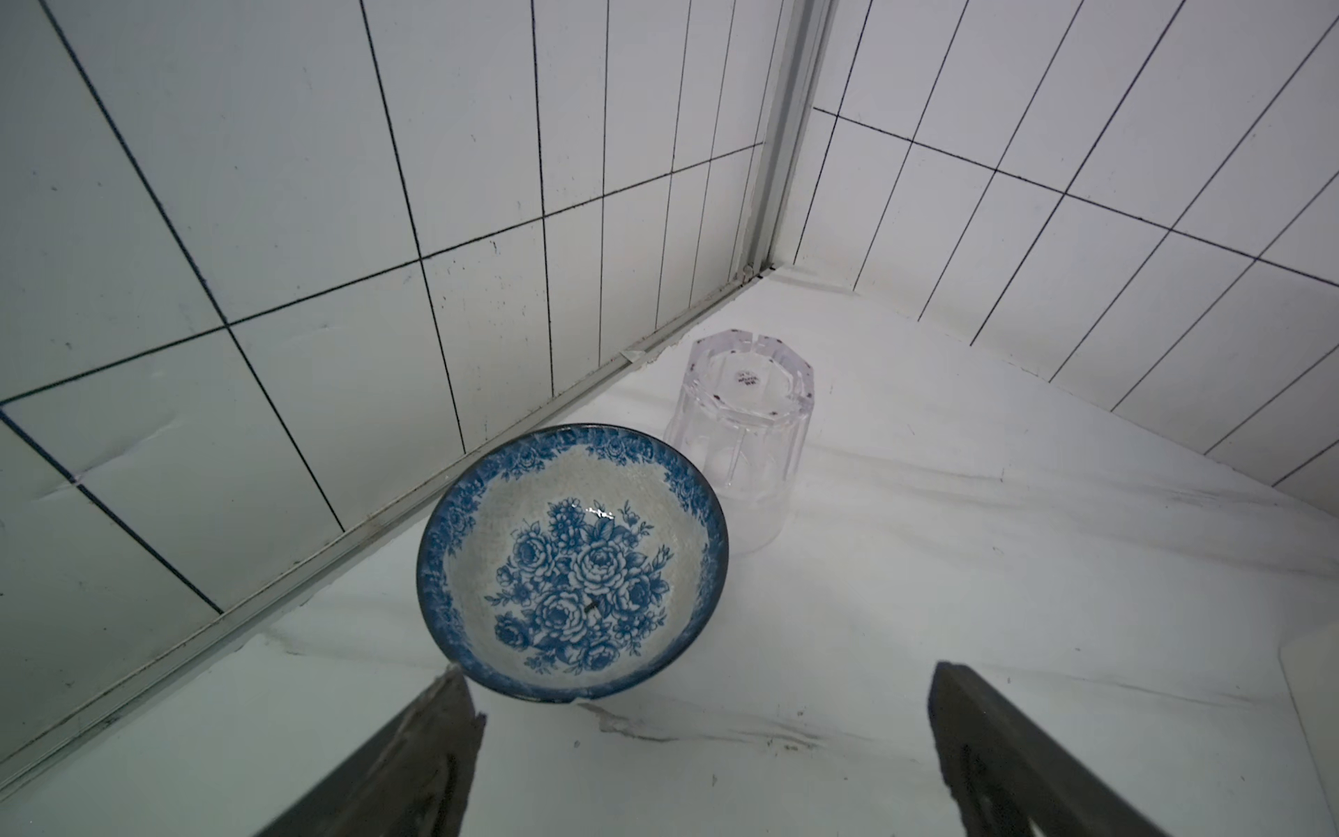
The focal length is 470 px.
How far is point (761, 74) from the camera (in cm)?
41.3
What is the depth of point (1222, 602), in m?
0.287
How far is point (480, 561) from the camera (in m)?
0.208
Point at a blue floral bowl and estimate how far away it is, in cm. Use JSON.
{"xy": [573, 566], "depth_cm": 23.2}
